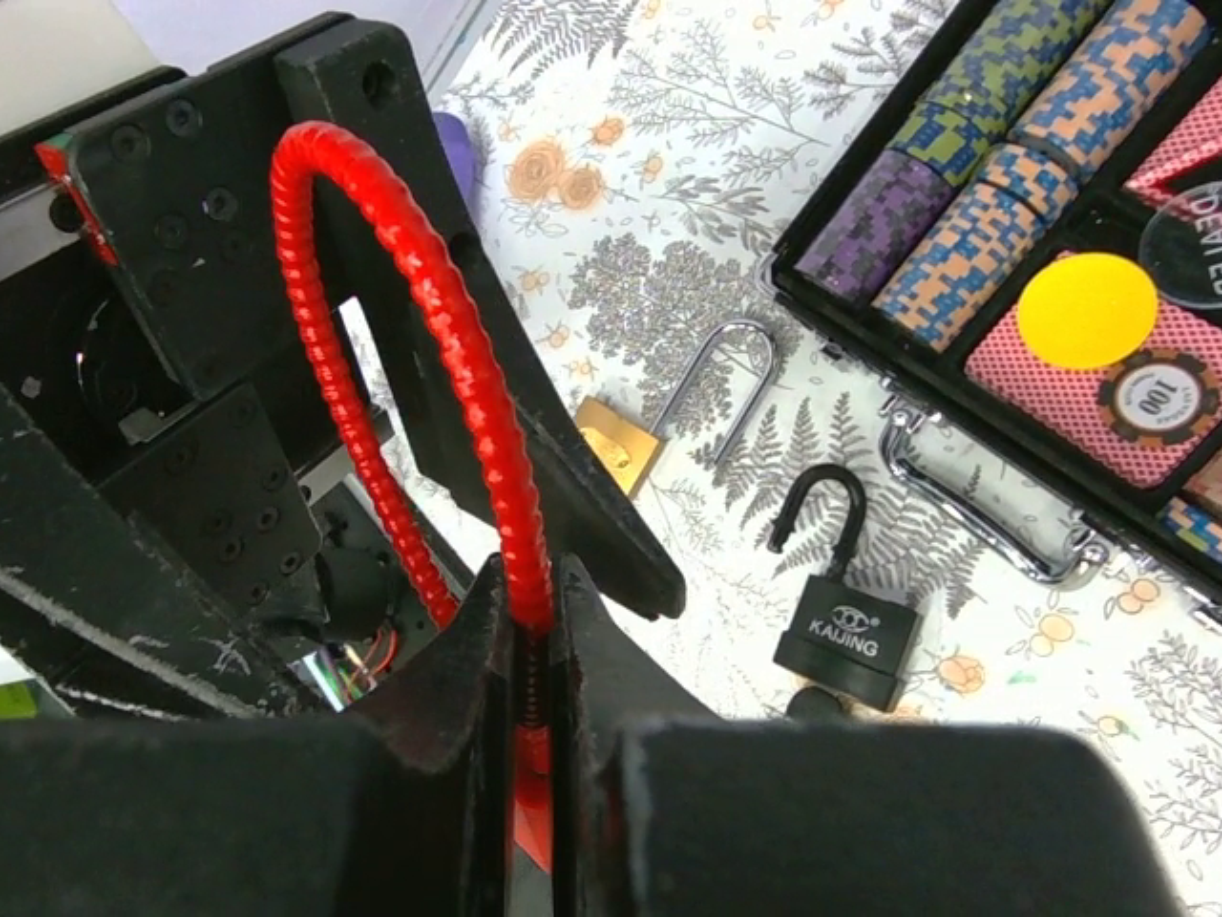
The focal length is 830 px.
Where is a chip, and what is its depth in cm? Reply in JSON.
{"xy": [1163, 386], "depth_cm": 32.8}
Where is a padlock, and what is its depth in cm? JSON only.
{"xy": [848, 639], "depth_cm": 37.7}
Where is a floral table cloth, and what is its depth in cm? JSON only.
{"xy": [663, 113], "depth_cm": 50.3}
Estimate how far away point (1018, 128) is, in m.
0.354
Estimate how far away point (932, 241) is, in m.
0.365
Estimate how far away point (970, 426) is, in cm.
35.5
